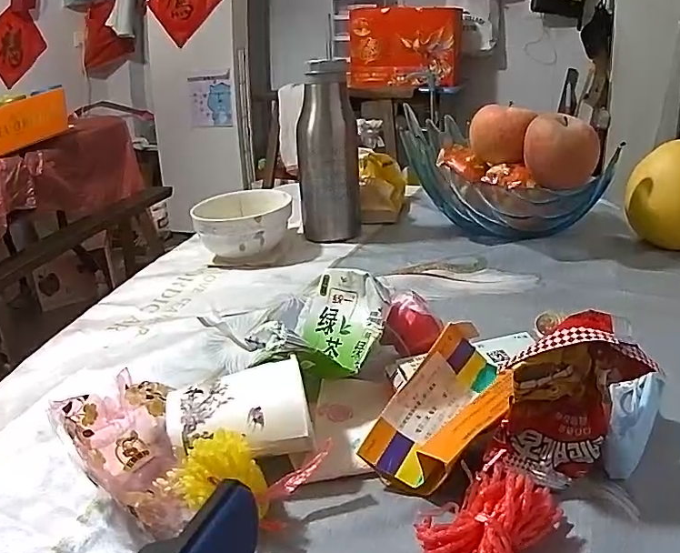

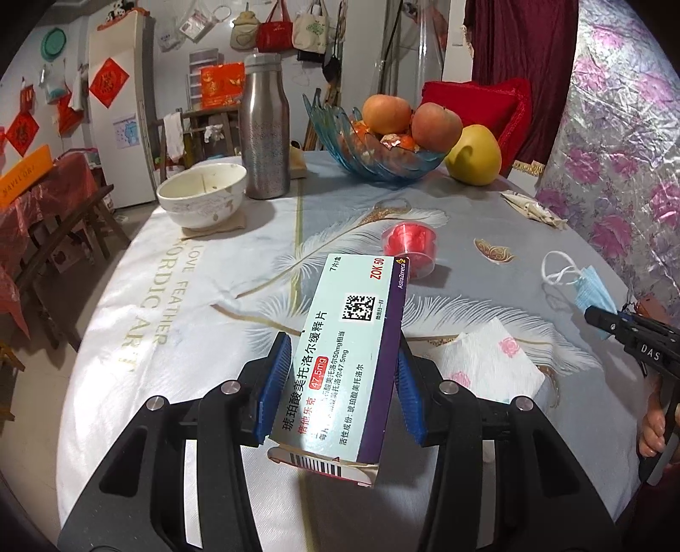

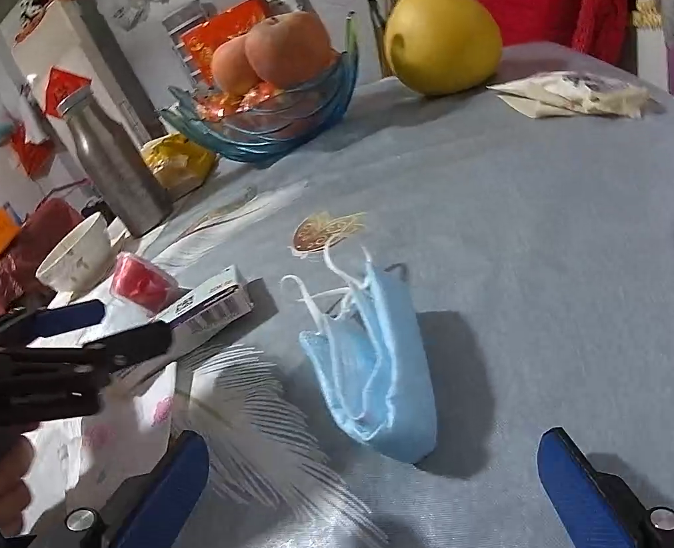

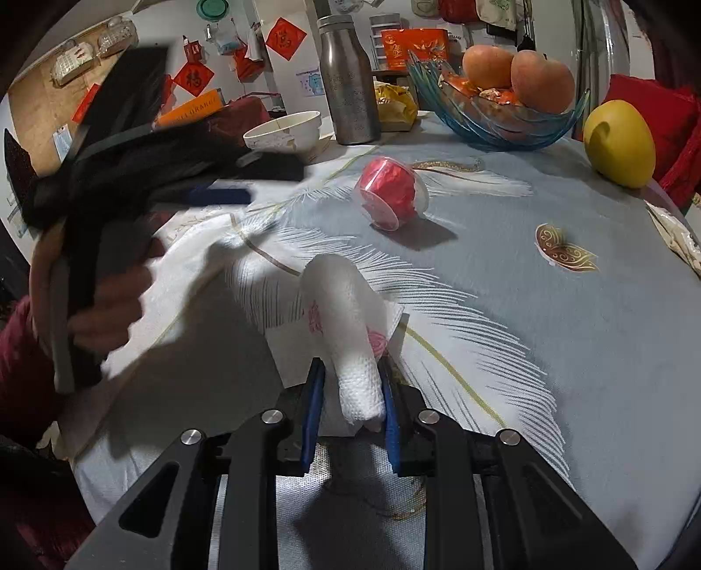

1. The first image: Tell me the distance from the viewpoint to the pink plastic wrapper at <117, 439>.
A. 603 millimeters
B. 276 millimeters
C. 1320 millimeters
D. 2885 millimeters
B.
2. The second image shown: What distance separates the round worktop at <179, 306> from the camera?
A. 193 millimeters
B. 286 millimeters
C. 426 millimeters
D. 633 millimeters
A.
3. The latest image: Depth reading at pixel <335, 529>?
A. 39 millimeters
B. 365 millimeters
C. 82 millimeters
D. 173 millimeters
C.
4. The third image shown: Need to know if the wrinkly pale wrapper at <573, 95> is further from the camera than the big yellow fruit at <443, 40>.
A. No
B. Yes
A.
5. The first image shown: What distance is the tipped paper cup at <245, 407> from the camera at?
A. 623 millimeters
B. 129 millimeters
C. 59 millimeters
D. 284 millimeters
D.
